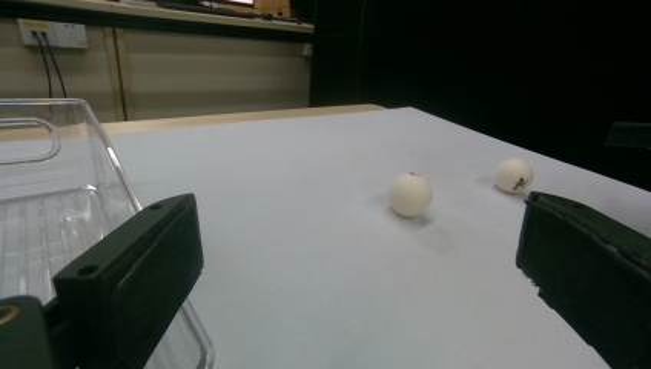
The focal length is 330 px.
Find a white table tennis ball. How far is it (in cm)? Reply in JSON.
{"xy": [513, 172], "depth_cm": 36.7}
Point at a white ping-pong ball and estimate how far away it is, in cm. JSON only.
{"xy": [410, 192], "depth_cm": 28.7}
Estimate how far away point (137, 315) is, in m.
0.06
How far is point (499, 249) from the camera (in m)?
0.28
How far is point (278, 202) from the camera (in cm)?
29.6
